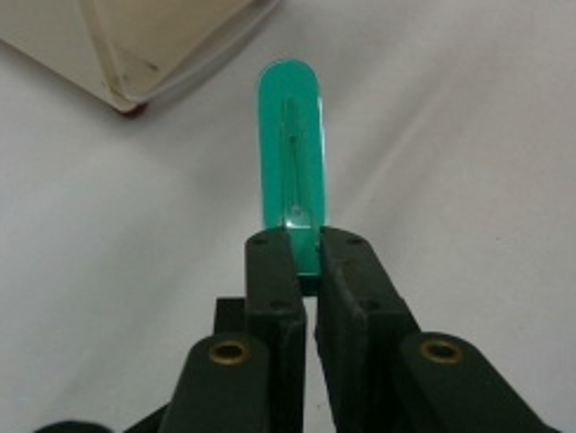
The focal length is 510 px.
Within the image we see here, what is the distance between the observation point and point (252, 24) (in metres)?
0.259

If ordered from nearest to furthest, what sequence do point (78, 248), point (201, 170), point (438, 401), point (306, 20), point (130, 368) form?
point (438, 401)
point (130, 368)
point (78, 248)
point (201, 170)
point (306, 20)

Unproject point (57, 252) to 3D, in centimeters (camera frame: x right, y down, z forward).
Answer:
(-8.5, 1.3, 18.3)

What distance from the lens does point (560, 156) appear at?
0.214 m

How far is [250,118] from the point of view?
223 millimetres

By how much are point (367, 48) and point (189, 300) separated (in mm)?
152

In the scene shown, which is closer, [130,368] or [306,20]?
[130,368]

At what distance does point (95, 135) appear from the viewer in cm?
21.6

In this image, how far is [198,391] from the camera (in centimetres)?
6.3

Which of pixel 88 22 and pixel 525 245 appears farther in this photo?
pixel 525 245

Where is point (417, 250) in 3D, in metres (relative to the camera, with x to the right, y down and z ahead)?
(0.047, 0.012, 0.187)

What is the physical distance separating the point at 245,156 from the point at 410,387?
0.156 meters

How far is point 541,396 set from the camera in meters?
0.159

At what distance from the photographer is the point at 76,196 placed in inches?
7.77

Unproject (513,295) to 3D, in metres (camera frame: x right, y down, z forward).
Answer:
(0.077, 0.027, 0.178)

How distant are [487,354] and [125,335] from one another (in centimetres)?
11.8

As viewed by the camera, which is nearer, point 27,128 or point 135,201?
point 135,201

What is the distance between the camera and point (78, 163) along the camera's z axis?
0.207 m

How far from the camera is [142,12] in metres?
0.230

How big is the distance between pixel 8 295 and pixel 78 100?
97mm

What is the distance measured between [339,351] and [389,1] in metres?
0.236

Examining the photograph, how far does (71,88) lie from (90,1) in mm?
82

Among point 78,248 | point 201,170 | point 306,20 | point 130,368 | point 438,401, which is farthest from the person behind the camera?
point 306,20
